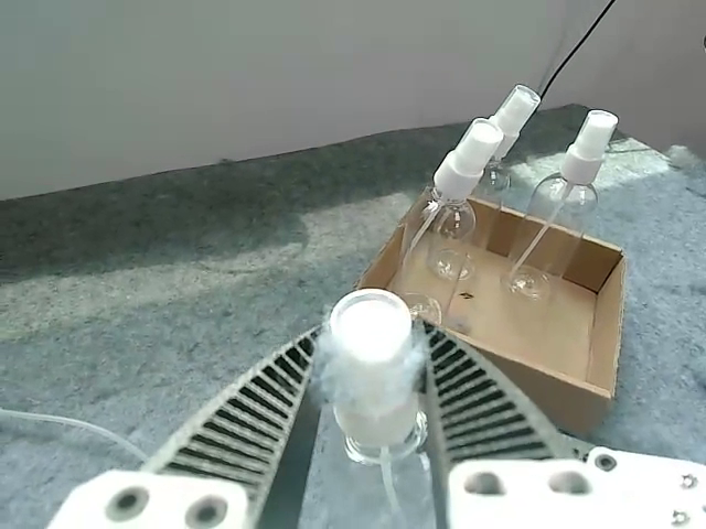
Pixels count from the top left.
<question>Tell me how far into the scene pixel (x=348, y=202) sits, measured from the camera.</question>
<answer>466 mm</answer>
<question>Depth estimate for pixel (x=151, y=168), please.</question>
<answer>454 mm</answer>
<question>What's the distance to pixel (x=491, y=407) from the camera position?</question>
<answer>96 mm</answer>
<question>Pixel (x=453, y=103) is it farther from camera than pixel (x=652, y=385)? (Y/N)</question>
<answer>Y</answer>
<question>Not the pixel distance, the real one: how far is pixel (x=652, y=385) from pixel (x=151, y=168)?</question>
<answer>437 mm</answer>
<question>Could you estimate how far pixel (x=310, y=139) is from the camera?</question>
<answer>534 mm</answer>
